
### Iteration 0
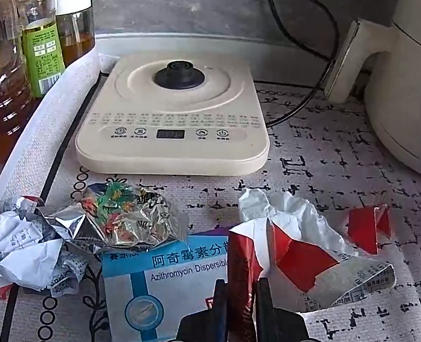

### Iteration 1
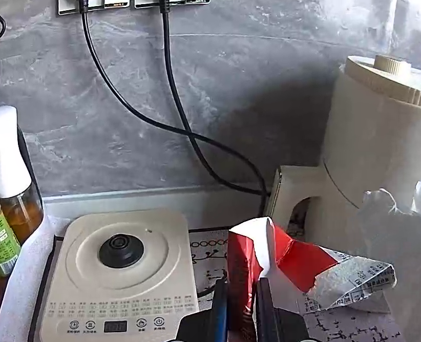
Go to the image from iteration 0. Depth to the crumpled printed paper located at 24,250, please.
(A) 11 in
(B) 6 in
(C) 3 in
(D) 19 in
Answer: B
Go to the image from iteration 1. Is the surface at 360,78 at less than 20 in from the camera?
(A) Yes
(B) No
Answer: A
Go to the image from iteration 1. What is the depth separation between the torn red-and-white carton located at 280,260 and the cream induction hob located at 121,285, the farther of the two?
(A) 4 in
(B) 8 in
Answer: B
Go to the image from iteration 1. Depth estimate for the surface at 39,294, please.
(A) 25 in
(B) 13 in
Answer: B
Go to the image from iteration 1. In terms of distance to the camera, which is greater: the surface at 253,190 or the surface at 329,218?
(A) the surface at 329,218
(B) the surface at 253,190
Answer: B
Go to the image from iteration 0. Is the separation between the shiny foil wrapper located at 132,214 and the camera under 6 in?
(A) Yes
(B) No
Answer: B
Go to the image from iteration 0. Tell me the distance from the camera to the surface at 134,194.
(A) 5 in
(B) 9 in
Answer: B
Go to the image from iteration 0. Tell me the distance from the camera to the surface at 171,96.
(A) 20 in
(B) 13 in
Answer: B
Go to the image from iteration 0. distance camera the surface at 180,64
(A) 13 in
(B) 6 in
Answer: A
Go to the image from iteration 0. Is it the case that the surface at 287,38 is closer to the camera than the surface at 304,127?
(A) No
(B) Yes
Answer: A
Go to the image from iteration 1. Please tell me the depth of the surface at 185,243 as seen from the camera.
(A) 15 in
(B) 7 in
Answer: A
